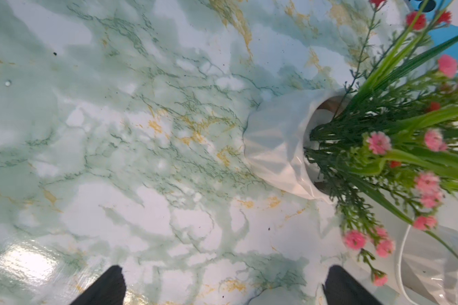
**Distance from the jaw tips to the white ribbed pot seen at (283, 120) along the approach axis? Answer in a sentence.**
Measured along the approach axis, the fingertips are short of the white ribbed pot seen at (283, 120) by 11.2 centimeters.

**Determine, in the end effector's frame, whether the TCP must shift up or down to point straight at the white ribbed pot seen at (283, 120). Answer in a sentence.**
For pointing at the white ribbed pot seen at (283, 120), the required vertical shift in the gripper's own frame is up.

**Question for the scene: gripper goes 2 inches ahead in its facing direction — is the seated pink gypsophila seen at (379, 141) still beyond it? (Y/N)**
N

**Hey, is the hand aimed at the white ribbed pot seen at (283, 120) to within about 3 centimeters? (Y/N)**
N

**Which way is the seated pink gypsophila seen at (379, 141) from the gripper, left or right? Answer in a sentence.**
The lateral correction needed for the seated pink gypsophila seen at (379, 141) is to the right.

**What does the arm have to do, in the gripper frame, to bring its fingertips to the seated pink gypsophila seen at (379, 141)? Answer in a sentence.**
The hand-frame displacement from the fingertips to the seated pink gypsophila seen at (379, 141) is 7.2 centimeters right, 4.4 centimeters up and 3.2 centimeters forward.

